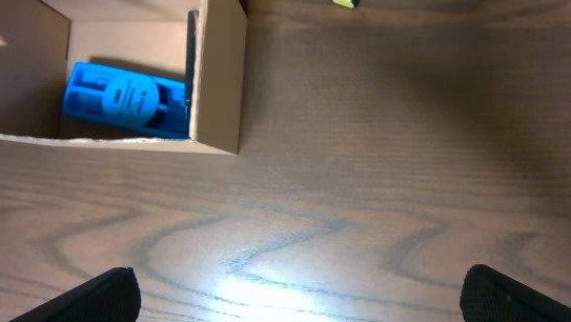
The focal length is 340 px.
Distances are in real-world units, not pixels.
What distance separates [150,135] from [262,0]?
166mm

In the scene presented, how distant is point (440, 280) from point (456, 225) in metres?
0.049

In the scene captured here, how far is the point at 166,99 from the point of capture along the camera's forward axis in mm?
312

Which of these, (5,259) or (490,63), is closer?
(490,63)

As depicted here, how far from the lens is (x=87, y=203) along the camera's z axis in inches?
13.41

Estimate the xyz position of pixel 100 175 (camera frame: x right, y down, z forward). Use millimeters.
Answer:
(-182, 14, 341)

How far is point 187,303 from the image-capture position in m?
0.318

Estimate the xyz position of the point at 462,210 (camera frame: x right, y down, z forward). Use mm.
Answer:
(154, 43, 289)

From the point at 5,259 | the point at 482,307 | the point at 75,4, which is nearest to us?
the point at 482,307

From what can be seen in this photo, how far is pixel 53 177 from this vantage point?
0.348 m

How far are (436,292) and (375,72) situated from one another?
7.93 inches

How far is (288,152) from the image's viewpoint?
31.6 cm

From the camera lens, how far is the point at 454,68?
0.985 feet

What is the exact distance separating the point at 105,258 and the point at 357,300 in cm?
24.2

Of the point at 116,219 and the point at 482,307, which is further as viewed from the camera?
the point at 116,219

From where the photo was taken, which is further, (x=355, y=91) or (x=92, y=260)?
(x=92, y=260)

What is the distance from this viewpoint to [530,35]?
0.962 ft

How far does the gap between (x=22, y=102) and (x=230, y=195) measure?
0.661 feet

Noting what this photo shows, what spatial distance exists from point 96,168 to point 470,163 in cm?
35.3

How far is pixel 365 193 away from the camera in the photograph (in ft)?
0.993

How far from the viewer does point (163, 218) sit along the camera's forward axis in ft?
1.077

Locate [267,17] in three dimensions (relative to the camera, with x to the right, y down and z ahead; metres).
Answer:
(-0.017, -0.137, 0.329)

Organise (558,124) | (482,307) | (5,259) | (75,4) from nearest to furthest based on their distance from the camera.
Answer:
1. (482,307)
2. (558,124)
3. (75,4)
4. (5,259)
